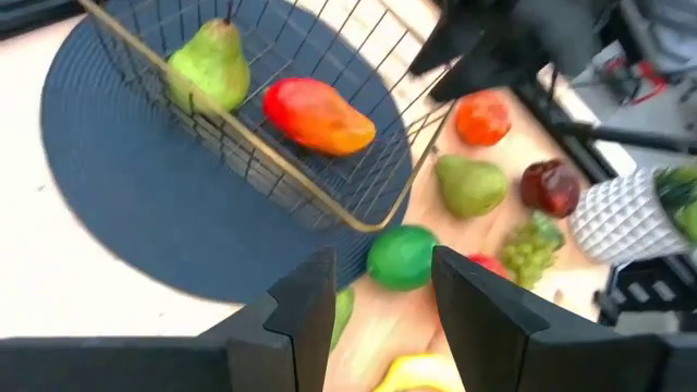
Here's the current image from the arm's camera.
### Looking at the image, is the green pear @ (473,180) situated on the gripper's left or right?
right

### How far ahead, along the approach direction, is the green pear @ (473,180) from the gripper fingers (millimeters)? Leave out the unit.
310

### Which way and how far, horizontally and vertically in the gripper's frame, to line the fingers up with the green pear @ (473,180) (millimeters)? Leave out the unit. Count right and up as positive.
[135, -68]

